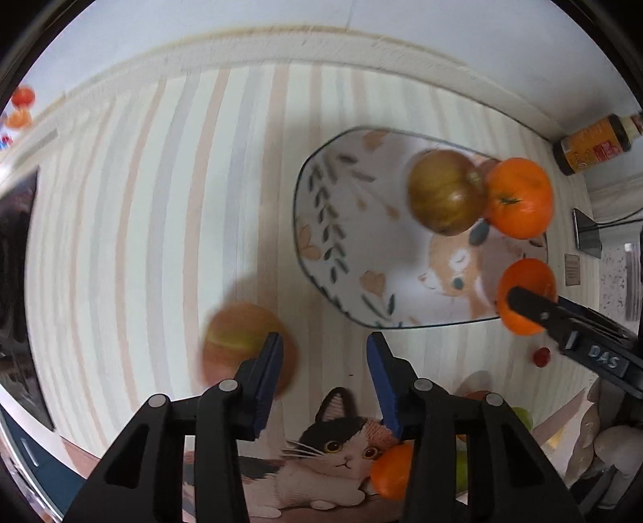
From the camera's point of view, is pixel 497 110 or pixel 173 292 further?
pixel 497 110

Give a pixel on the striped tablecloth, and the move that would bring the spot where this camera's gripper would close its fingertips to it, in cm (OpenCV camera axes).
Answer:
(160, 201), offset (-15.1, -10.1, 5.6)

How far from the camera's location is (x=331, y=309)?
20.1cm

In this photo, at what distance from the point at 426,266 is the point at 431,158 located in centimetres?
9.3

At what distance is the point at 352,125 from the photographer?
0.209 meters

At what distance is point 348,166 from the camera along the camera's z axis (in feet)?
0.634

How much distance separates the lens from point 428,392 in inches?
2.74

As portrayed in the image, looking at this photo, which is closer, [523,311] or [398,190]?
[523,311]

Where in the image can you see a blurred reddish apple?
(236,342)

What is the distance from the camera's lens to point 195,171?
0.192 m

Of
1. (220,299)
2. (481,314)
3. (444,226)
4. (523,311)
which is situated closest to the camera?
(523,311)

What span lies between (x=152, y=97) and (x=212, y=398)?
1.075ft

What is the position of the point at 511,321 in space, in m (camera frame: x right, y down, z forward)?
(0.154, 0.039, 0.156)

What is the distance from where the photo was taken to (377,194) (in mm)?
200

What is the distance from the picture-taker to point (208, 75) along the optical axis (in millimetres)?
194

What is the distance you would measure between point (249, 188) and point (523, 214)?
0.239 metres

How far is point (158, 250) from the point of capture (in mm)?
186

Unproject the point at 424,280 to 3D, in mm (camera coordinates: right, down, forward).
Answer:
(88, 6, 201)

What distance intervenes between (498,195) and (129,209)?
13.37 inches
